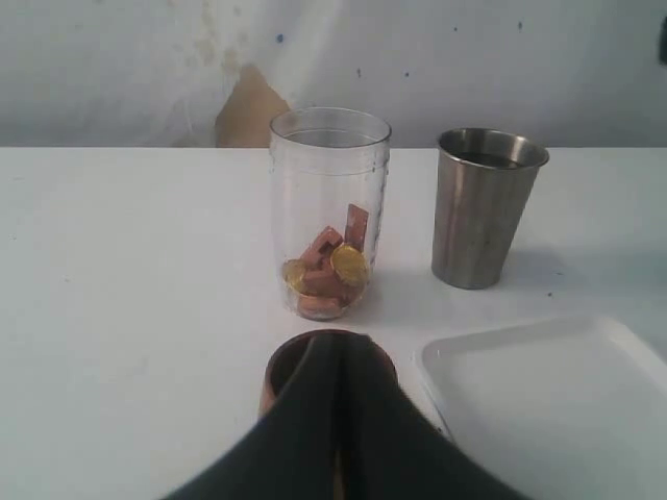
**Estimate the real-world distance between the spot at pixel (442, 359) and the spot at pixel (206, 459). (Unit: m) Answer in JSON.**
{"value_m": 0.173}

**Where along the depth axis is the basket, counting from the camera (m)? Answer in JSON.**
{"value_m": null}

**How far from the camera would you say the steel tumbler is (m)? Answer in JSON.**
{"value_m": 0.412}

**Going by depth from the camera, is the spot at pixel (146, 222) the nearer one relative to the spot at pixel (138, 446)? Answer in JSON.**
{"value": false}

